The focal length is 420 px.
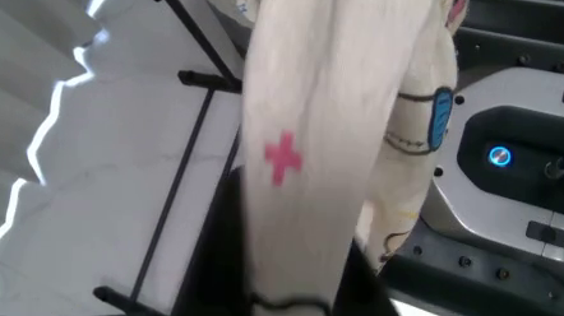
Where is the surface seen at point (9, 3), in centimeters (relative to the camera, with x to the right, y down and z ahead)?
(-79.9, -45.9, 115.2)

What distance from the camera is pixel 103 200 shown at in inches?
49.77

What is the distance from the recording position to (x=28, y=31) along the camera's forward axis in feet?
3.978

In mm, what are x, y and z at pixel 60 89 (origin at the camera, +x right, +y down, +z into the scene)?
(-803, -250, 1434)

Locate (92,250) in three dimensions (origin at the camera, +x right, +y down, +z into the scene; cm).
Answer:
(-59.3, 29.0, 121.9)

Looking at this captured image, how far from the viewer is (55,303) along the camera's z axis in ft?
3.907

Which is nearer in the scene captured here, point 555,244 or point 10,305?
point 555,244

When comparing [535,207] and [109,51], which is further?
[109,51]

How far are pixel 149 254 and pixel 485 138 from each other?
103.1cm

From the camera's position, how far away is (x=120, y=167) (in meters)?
1.285

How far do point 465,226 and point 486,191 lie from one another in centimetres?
3.1

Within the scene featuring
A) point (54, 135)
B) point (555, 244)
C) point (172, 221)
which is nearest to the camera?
point (555, 244)

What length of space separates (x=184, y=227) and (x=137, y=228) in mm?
162

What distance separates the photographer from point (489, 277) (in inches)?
12.25

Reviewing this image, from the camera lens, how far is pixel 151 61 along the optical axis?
1387 millimetres

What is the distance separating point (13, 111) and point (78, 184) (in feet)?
1.051

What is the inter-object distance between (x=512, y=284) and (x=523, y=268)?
0.015 metres

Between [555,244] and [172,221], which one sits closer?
[555,244]

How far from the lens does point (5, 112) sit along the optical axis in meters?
1.249

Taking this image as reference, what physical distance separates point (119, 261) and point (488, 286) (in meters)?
1.105

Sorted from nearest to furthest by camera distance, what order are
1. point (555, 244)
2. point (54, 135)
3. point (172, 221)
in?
point (555, 244) < point (172, 221) < point (54, 135)

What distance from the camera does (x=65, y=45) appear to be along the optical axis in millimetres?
1373

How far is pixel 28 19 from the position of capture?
1.222 m
